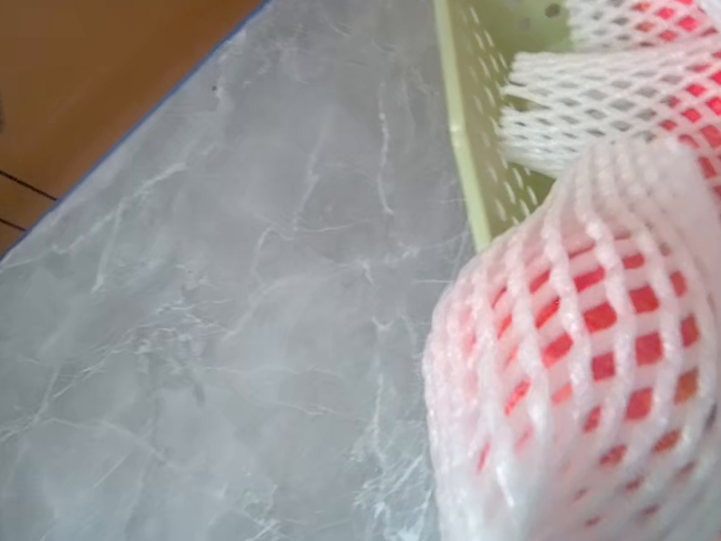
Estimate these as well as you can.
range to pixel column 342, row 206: 34.5 centimetres
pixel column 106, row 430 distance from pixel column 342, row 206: 17.5 centimetres
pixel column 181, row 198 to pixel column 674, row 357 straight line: 36.1 centimetres
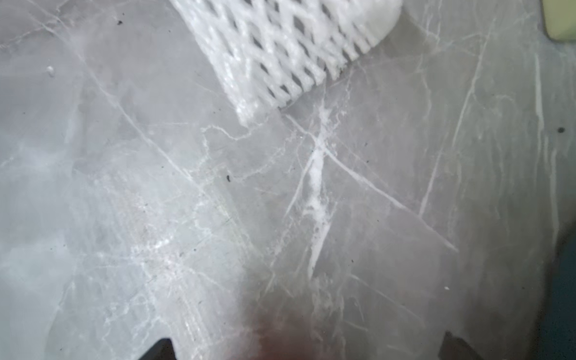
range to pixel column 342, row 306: 13.8 centimetres
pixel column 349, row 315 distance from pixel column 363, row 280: 1.4 centimetres
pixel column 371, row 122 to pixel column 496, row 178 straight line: 6.0 centimetres
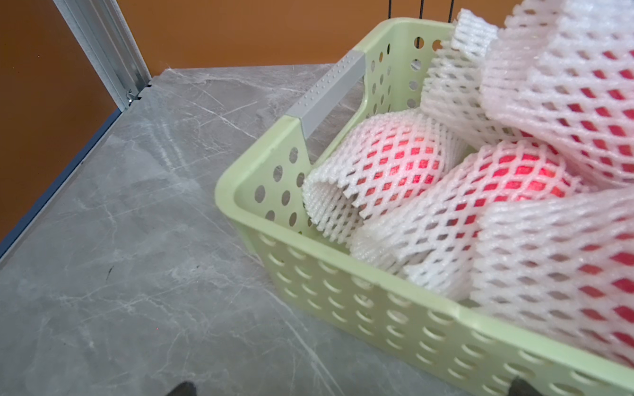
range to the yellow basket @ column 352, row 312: 13.5 centimetres
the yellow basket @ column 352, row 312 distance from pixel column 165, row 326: 11.8 centimetres
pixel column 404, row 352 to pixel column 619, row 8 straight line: 15.5 centimetres
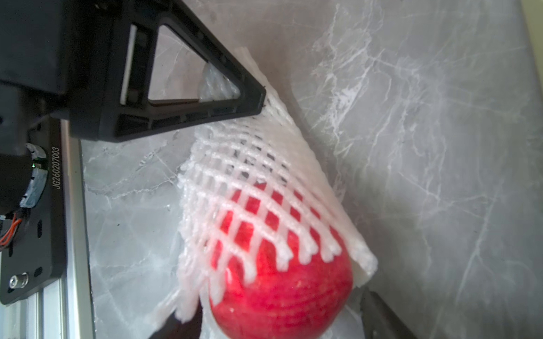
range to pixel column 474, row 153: 11.5 centimetres
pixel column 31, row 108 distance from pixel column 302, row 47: 15.0 centimetres
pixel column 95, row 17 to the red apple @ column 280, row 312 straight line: 11.4 centimetres
